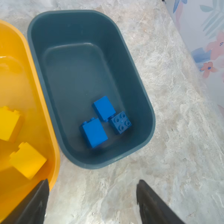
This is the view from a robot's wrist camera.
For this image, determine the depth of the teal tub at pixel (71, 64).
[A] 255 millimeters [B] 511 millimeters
[A]

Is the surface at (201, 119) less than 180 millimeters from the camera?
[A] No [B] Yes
[A]

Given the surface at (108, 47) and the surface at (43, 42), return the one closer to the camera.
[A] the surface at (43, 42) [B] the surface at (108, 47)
[A]

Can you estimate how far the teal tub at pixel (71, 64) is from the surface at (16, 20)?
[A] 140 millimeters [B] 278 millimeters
[A]

